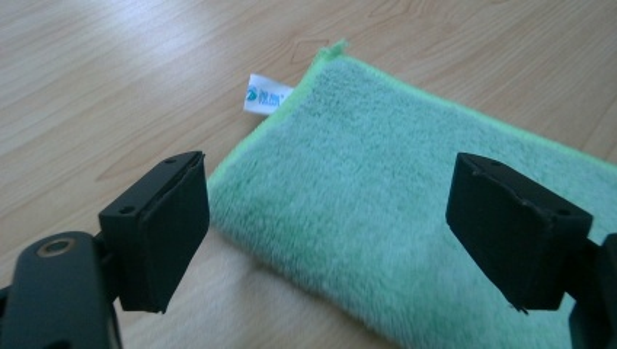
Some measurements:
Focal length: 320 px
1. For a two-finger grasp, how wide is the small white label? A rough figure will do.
20 millimetres
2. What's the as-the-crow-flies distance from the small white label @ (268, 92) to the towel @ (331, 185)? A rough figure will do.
64 millimetres
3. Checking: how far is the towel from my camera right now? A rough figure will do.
155 millimetres
